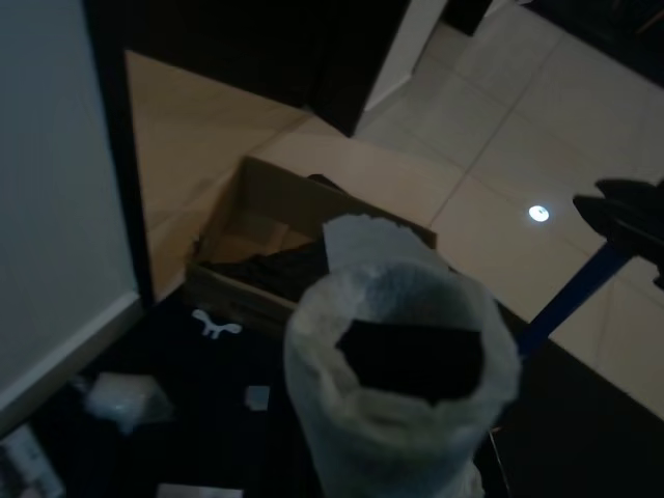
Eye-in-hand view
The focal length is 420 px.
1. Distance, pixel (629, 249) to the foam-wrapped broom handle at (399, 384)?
That's roughly 10.1 inches.
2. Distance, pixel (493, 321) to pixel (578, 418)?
That's roughly 35.1 inches.
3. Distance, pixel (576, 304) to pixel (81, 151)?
That's roughly 17.8 inches.
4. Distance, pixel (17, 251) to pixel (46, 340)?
That's roughly 7.1 inches.
